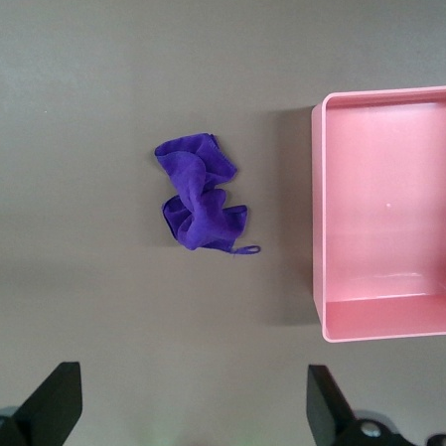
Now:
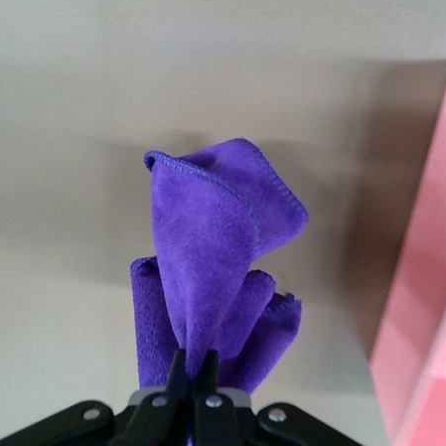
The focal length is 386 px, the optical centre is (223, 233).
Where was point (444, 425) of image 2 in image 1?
[361, 321]
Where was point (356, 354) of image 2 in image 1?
[302, 290]
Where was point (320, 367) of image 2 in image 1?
[283, 305]
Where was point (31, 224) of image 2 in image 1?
[95, 225]
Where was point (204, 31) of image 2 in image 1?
[185, 108]
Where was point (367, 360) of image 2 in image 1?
[312, 296]
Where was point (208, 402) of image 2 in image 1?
on the gripper
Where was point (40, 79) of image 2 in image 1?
[102, 141]
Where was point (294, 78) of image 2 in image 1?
[233, 125]
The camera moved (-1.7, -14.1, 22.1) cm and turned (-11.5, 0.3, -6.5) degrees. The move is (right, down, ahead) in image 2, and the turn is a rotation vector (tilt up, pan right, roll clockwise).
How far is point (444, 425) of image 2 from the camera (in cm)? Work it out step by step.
In image 1: (361, 321)
Lens distortion: small
Without the rotation = (361, 321) rotated by (11.5, -0.3, 6.5) degrees = (349, 256)
Shift in y = 256 - 425 = -169 px
Pixels from centre = 256 - 233 = 23 px
Depth = (focal length * move down - pixels from centre * move ahead) / shift = (386 * (-14.1) - 23 * 22.1) / (-169) = (-5442.6 - 508.3) / (-169) = -5950.9 / (-169) = 35.2 cm
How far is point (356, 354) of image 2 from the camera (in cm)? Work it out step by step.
In image 1: (302, 290)
Lens distortion: small
Without the rotation = (302, 290) rotated by (11.5, -0.3, 6.5) degrees = (296, 221)
Shift in y = 221 - 354 = -133 px
Pixels from centre = 221 - 233 = -12 px
Depth = (focal length * move down - pixels from centre * move ahead) / shift = (386 * (-14.1) - (-12) * 22.1) / (-133) = (-5442.6 - (-265.2)) / (-133) = -5177.4 / (-133) = 38.9 cm
